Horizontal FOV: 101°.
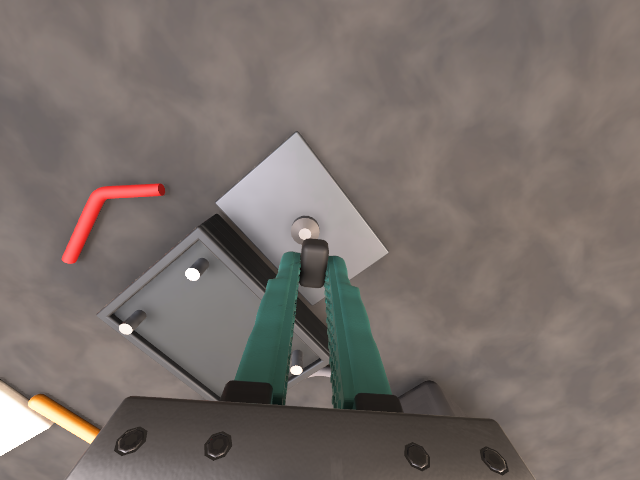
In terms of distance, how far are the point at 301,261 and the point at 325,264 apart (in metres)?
0.014

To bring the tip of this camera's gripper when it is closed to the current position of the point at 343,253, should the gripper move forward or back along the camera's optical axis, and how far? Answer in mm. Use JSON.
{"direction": "forward", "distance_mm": 67}

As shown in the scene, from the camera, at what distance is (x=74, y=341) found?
0.268m

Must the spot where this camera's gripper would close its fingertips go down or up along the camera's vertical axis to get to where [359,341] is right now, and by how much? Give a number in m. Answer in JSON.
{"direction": "down", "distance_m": 0.019}

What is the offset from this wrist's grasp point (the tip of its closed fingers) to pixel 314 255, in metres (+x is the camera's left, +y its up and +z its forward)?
(-0.002, 0.008, -0.019)

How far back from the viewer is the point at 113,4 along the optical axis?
0.176 m

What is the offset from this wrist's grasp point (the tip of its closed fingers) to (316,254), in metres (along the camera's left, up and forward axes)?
(-0.003, 0.008, -0.019)

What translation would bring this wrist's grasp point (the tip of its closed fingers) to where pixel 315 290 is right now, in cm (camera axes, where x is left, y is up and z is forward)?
(0.0, -3.1, 7.9)

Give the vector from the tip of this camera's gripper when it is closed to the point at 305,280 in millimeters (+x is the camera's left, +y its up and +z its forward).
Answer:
(4, -7, -14)

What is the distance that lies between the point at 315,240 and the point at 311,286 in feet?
0.090

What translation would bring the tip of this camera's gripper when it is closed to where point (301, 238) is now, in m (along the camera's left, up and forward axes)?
(0.010, 0.018, 0.046)

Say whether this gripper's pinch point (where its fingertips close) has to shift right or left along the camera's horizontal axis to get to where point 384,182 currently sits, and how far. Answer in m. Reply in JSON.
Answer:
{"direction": "right", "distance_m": 0.059}

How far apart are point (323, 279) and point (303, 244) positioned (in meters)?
0.024

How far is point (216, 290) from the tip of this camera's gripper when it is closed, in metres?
0.093

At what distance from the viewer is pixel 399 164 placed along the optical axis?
0.706 ft

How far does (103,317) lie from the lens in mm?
211

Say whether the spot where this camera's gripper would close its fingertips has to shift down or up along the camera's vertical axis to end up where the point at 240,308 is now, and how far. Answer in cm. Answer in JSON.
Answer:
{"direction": "down", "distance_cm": 4.0}

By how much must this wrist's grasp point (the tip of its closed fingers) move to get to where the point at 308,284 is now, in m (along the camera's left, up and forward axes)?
(0.002, -0.010, -0.013)

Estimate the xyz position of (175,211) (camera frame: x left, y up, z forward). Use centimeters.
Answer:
(12.3, 2.4, 22.4)

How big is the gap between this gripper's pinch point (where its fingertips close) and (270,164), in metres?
0.092
